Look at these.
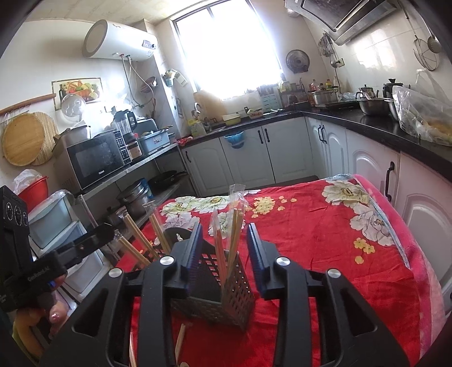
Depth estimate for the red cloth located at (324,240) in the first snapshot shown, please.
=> Depth: 29.6 centimeters.
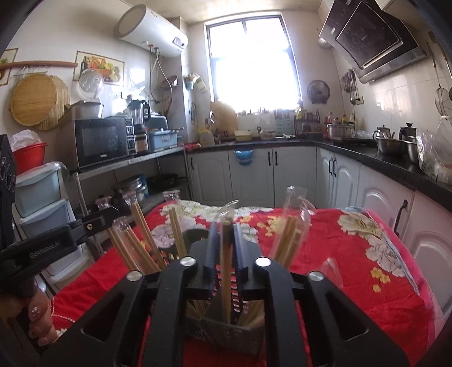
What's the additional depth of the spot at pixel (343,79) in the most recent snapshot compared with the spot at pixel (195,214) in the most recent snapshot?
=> Something like 80.2 centimeters.
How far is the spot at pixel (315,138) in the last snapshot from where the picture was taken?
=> Depth: 161.1 centimeters.
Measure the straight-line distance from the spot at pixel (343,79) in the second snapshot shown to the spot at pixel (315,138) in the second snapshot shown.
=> About 87.4 centimeters.
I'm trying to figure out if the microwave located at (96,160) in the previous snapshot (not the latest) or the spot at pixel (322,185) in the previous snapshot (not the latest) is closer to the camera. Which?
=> The spot at pixel (322,185) in the previous snapshot (not the latest) is closer.
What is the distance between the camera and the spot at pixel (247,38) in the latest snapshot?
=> Around 175.3 centimeters.
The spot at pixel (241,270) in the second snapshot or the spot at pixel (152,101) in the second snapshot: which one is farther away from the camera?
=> The spot at pixel (152,101) in the second snapshot is the more distant one.
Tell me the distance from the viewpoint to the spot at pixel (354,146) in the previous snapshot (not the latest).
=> That's 57.0 centimeters.
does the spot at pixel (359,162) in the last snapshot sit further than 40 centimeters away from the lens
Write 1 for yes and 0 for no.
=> 1
